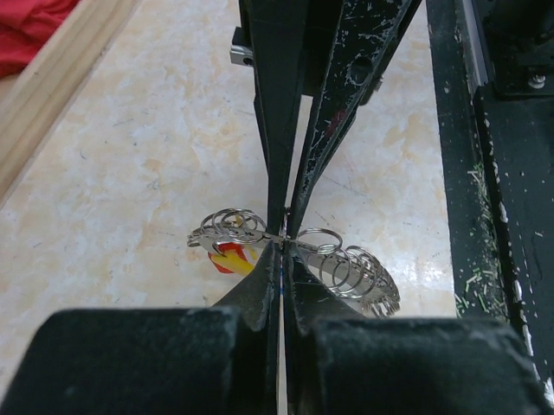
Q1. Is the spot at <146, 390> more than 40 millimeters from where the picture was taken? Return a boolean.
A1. false

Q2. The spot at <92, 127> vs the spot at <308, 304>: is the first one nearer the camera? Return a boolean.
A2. false

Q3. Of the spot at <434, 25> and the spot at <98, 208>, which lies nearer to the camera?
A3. the spot at <98, 208>

